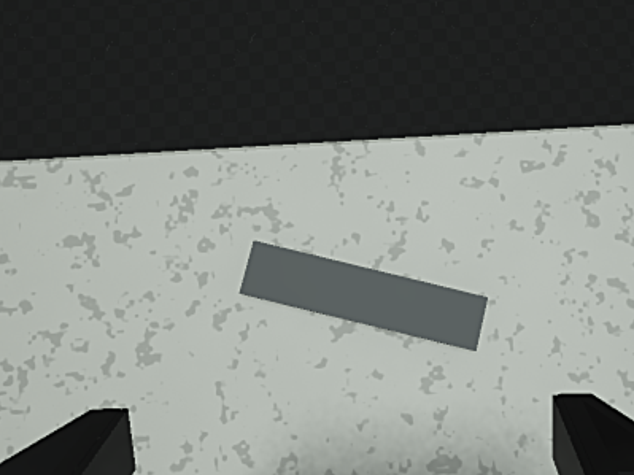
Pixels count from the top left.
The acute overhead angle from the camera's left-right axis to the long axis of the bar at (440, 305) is 14 deg.
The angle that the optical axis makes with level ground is 82 deg.
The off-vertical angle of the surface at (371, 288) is 90 deg.
